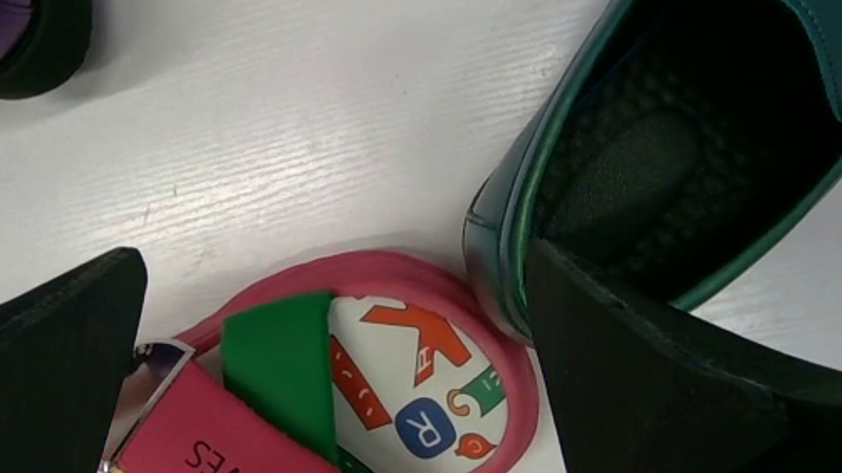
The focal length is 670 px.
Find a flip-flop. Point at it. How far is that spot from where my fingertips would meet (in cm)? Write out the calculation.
Where the fingertips would meet: pixel (332, 260), depth ≈ 14.9 cm
Flip-flop: pixel (369, 371), depth ≈ 25.7 cm
Forward = object depth − fingertip depth = 25.7 − 14.9 = 10.8 cm
Right of the fingertips ≈ 1.1 cm
Down from the fingertips ≈ 5.7 cm
Total distance = √(forward² + right² + down²) = √(10.8² + 1.1² + 5.7²) = 12.3 cm
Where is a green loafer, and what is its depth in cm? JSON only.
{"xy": [723, 94], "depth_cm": 22.8}
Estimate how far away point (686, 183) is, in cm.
22.9
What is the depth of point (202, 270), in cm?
30.4
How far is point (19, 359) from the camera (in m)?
0.095
